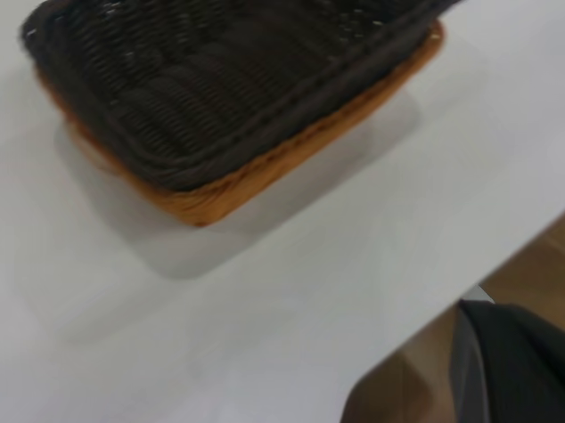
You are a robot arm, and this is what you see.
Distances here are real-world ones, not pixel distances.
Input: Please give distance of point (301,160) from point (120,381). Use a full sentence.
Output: The direct distance between point (301,160) and point (120,381) works out to 0.215 m.
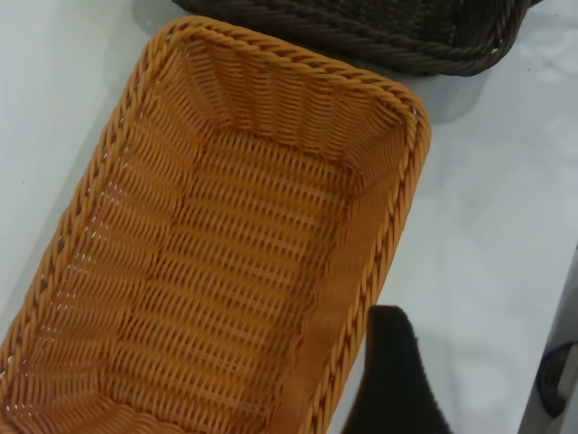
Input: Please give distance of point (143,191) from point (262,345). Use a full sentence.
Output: The direct distance between point (143,191) and point (262,345) works out to 0.141 m.
